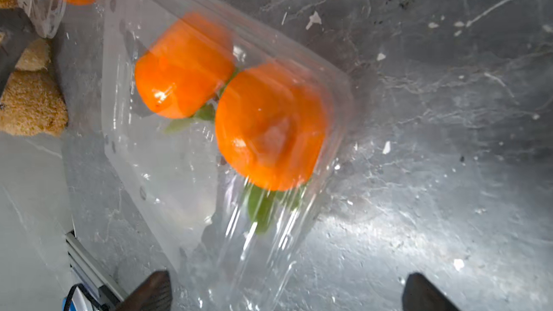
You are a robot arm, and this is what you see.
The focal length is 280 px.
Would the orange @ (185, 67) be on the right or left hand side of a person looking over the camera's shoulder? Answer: Left
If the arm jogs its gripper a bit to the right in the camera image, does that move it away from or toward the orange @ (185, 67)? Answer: Away from
